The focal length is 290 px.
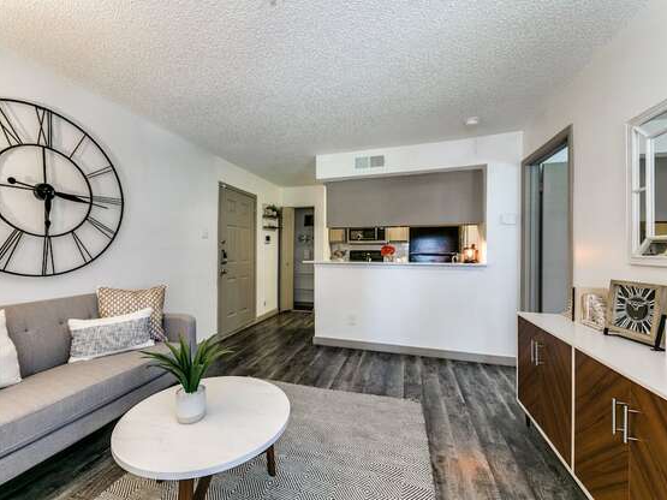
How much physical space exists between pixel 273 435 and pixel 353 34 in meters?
2.13

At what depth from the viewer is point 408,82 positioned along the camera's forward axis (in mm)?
2254

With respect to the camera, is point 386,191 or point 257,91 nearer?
point 257,91

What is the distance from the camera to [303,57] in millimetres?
1900

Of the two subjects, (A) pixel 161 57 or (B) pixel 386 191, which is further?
(B) pixel 386 191

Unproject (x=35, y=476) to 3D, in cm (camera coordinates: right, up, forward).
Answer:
(-160, -121, 144)

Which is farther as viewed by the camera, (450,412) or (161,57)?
(450,412)

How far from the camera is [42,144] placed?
6.30 ft

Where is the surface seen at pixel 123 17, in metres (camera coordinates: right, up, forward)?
(-1.16, 1.27, 1.51)

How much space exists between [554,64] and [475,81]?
47 centimetres

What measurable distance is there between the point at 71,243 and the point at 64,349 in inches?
31.6

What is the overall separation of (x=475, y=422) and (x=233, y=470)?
1.64 meters

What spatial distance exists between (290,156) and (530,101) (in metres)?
2.57

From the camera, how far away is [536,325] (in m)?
1.88

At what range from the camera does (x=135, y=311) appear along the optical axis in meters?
2.14

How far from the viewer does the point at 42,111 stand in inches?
76.0

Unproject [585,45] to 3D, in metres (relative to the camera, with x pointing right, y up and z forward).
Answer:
(1.54, 1.26, 1.93)

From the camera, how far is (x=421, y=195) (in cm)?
371

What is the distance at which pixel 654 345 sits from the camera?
4.59 ft

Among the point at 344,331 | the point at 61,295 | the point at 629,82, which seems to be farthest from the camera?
the point at 344,331

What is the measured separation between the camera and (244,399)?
1464 mm

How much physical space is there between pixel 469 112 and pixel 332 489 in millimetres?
3049

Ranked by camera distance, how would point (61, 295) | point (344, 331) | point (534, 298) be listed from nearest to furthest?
point (61, 295) → point (534, 298) → point (344, 331)
